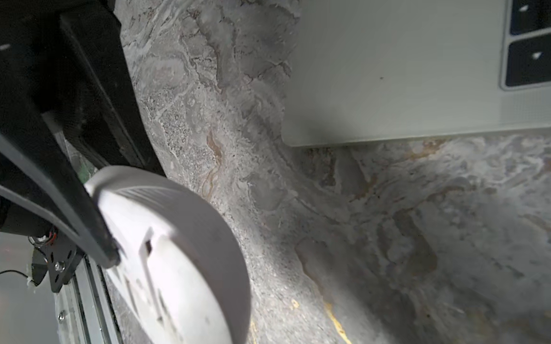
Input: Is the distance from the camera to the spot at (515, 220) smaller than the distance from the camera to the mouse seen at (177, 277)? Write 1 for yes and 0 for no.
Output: 0
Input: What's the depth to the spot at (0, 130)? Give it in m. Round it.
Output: around 0.08 m
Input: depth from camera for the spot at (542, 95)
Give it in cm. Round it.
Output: around 13 cm
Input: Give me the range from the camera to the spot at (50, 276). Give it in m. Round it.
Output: around 0.32 m
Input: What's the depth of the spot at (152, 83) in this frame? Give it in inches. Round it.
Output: around 12 in
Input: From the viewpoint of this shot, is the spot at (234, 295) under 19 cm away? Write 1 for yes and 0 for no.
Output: 1
